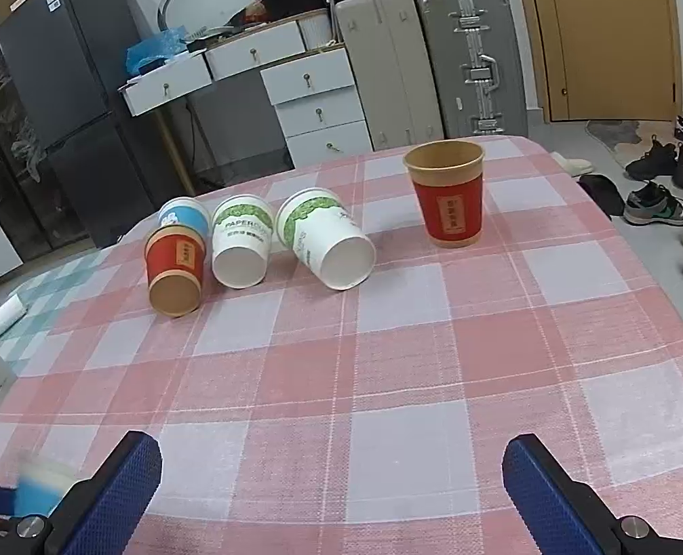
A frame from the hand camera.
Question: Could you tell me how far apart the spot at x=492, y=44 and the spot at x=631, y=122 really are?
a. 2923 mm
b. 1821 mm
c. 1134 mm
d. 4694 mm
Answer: c

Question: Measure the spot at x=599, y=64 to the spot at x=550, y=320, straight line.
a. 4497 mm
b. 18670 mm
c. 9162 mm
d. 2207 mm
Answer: d

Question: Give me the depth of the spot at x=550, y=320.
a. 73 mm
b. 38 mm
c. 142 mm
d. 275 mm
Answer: d

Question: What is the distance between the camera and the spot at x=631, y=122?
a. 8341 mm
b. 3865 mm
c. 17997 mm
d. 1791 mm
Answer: d

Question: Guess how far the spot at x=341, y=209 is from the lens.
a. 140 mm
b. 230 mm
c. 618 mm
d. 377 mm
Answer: d

